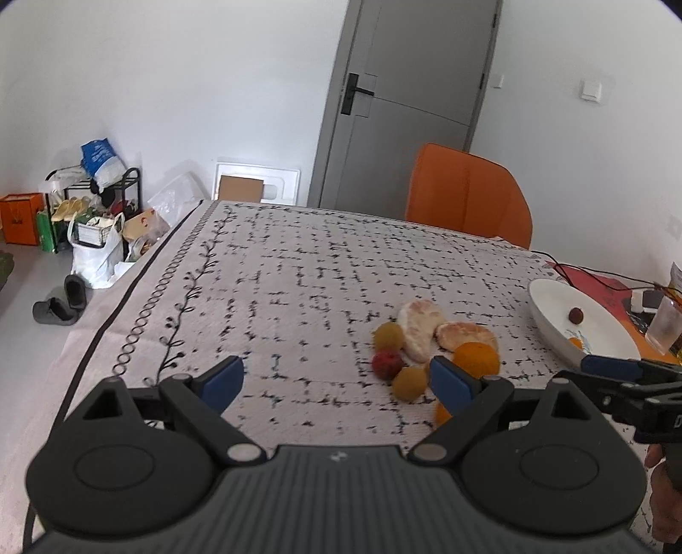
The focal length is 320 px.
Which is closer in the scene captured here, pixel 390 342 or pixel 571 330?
pixel 390 342

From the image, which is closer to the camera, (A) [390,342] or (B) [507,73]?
(A) [390,342]

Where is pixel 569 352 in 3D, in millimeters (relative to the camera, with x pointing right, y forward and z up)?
(256, 278, -75)

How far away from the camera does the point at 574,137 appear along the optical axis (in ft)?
3.01

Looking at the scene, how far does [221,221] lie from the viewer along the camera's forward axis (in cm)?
43.3

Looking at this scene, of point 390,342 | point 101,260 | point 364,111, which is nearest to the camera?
point 390,342

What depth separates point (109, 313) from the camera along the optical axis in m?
0.23

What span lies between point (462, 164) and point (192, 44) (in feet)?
4.95

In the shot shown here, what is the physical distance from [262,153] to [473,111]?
1262 millimetres

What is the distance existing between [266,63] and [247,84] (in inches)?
6.10

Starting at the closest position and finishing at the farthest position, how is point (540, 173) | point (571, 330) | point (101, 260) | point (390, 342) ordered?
point (390, 342) < point (571, 330) < point (540, 173) < point (101, 260)

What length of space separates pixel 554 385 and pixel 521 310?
14.23 inches

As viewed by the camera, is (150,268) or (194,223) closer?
(150,268)

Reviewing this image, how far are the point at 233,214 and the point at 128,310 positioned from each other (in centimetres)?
26.1

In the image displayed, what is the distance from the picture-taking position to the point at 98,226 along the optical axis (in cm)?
119.9

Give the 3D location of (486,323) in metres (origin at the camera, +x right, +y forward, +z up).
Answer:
(0.174, 0.342, -0.045)

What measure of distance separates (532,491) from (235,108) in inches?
70.82

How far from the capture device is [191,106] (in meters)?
1.39

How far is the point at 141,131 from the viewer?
138.7cm

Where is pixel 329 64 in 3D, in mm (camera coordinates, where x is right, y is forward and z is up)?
(-49, 1370, 1150)

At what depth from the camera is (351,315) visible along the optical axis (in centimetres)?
30.2

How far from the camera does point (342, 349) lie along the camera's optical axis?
266mm

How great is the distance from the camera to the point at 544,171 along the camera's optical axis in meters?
1.11
